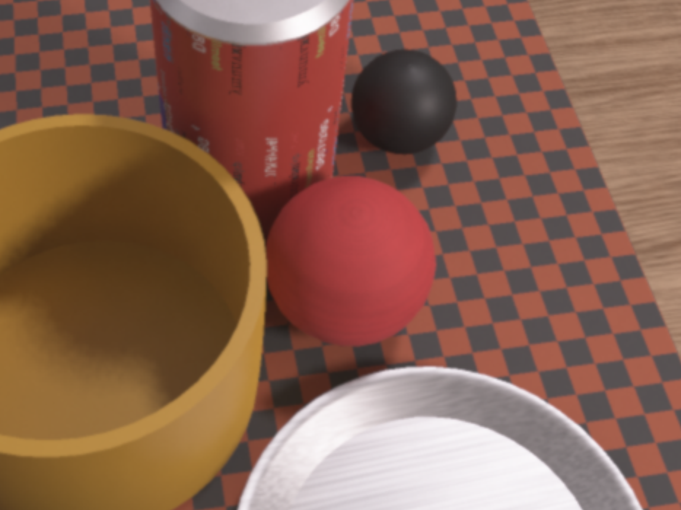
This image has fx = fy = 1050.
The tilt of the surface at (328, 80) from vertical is 0°.
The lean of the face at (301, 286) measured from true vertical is 28°.
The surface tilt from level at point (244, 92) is 90°.
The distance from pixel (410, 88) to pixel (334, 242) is 4 inches.
